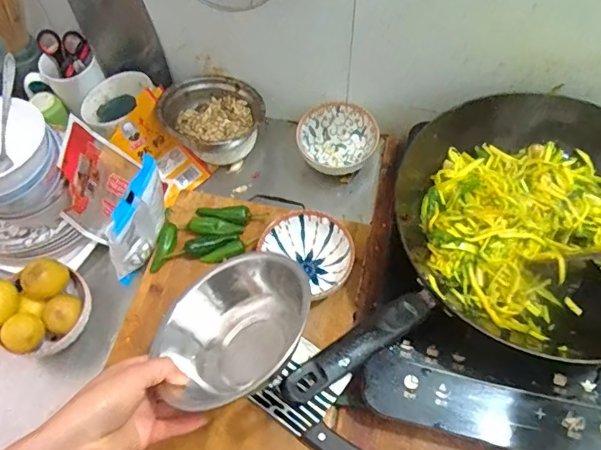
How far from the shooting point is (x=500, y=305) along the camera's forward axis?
0.54 metres

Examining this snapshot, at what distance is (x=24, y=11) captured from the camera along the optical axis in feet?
2.15

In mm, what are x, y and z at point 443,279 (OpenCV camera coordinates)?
(159, 60, 542)

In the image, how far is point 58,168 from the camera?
0.59 meters

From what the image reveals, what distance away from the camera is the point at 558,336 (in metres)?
0.50

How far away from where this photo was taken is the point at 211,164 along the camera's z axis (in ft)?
2.48

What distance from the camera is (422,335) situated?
0.54 metres

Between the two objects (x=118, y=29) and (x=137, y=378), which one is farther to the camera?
(x=118, y=29)

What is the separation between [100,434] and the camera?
0.35 meters

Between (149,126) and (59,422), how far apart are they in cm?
45.2

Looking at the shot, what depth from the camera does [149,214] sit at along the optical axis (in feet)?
2.03

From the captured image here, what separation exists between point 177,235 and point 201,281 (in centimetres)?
21.1

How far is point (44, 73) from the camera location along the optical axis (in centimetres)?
72.5

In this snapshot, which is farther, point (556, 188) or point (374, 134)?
point (374, 134)

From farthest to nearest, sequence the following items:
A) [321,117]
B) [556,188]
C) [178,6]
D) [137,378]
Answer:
[321,117] > [178,6] > [556,188] > [137,378]

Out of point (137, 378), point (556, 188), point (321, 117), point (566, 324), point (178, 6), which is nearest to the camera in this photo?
point (137, 378)

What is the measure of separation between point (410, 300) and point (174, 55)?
0.50 metres

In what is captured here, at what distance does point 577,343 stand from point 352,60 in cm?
43.3

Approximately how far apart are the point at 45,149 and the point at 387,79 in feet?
1.45

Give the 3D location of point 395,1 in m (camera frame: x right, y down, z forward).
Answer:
(0.111, -0.263, 0.572)

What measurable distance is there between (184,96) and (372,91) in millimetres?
278

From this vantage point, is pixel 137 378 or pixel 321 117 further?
pixel 321 117

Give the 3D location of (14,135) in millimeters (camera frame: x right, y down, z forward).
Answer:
(-335, -105, 570)
